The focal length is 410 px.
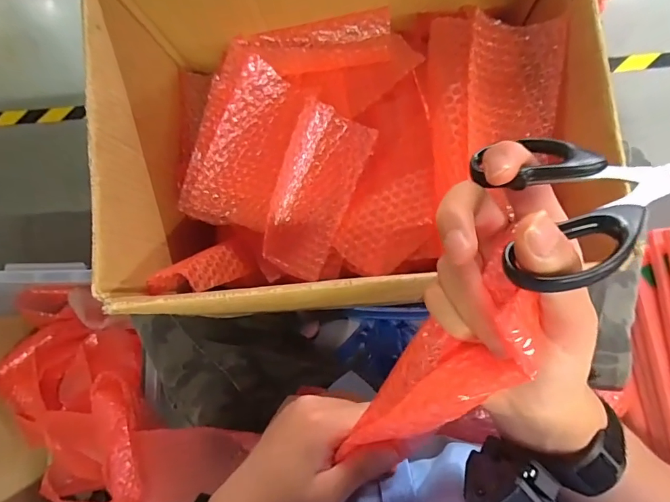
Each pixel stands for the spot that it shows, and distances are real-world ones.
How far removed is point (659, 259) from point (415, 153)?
70.0 centimetres

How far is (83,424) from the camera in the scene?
855 mm

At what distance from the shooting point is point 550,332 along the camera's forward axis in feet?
0.607

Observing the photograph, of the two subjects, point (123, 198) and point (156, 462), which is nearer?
point (123, 198)

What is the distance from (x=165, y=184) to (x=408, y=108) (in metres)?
0.264

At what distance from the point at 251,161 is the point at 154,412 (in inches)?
18.77

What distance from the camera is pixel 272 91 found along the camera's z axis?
17.59 inches

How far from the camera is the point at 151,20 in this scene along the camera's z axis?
1.436 feet

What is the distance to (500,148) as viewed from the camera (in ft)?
0.649

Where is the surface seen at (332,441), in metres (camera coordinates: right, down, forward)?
(-0.002, 0.138, 0.298)

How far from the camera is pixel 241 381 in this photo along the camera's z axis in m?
0.492

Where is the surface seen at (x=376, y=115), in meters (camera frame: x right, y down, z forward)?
(0.043, -0.141, 0.426)

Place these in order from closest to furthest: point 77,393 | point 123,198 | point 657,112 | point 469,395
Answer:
point 469,395 < point 123,198 < point 77,393 < point 657,112

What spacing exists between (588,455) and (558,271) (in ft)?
0.431

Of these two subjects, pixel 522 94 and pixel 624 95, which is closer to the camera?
pixel 522 94

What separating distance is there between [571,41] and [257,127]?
0.300 metres

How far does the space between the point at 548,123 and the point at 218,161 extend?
319 millimetres

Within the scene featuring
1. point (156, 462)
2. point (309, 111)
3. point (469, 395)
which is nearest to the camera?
point (469, 395)

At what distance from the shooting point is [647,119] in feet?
3.431

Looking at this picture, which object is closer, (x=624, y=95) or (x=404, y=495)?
(x=404, y=495)

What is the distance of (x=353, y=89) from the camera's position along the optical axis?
0.437m

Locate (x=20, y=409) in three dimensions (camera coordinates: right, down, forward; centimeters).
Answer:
(-70.1, 35.2, 91.5)

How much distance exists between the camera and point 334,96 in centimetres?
44.0
